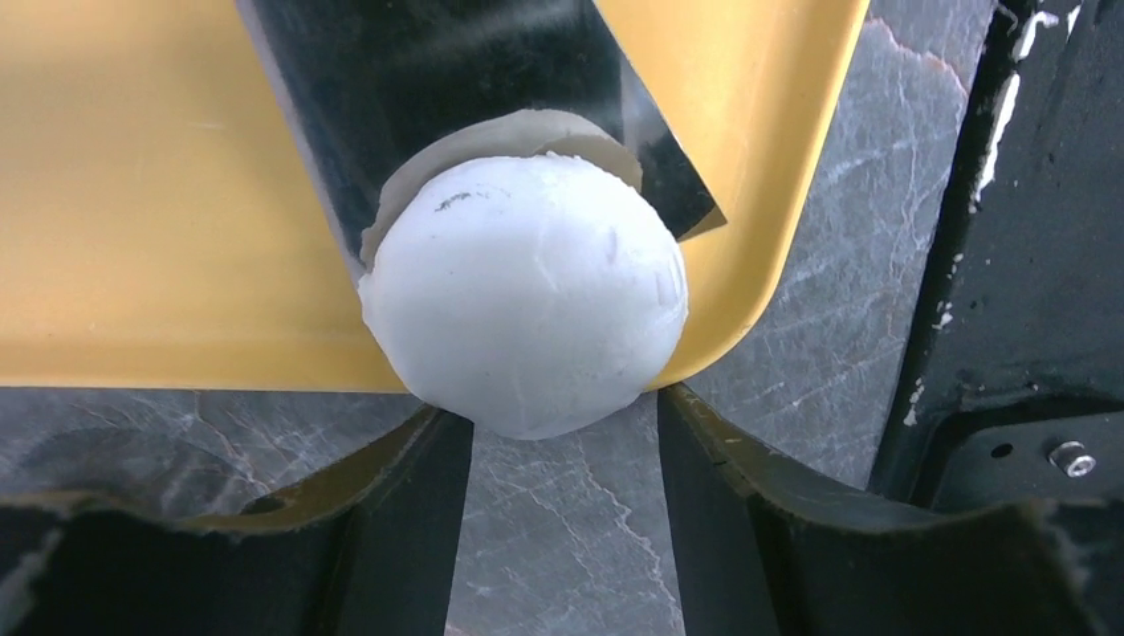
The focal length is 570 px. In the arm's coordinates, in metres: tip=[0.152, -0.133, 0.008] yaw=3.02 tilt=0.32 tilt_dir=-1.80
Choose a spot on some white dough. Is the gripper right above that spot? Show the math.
White dough: at (525, 284)
Where the gripper would land: (563, 386)
Offset right in the picture ≈ -0.008 m
Offset up in the picture ≈ 0.046 m
Picture right, in the arm's axes = (cos(yaw), sin(yaw)) = (cos(3.02), sin(3.02)) = (-0.993, 0.121)
Picture up, in the arm's axes = (-sin(yaw), cos(yaw)) = (-0.121, -0.993)
Move = offset right × picture right + offset up × picture up = -0.008 × (-0.993, 0.121) + 0.046 × (-0.121, -0.993) = (0.002, -0.047) m
Goal = tip + move = (0.152, -0.133) + (0.002, -0.047) = (0.154, -0.180) m
Length of the move = √(0.002² + (-0.047)²) = 0.047 m
Lined up (within 0.02 m)? 0.047 ≥ 0.02, so no
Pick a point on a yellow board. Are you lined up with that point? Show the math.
Yellow board: at (176, 285)
Where the gripper would land: (563, 386)
Offset right in the picture ≈ -0.085 m
Offset up in the picture ≈ 0.035 m
Picture right, in the arm's axes = (cos(yaw), sin(yaw)) = (cos(3.02), sin(3.02)) = (-0.993, 0.121)
Picture up, in the arm's axes = (-sin(yaw), cos(yaw)) = (-0.121, -0.993)
Move = offset right × picture right + offset up × picture up = -0.085 × (-0.993, 0.121) + 0.035 × (-0.121, -0.993) = (0.080, -0.045) m
Goal = tip + move = (0.152, -0.133) + (0.080, -0.045) = (0.232, -0.178) m
Length of the move = √(0.080² + (-0.045)²) = 0.092 m
Lined up (within 0.02 m)? 0.092 ≥ 0.02, so no
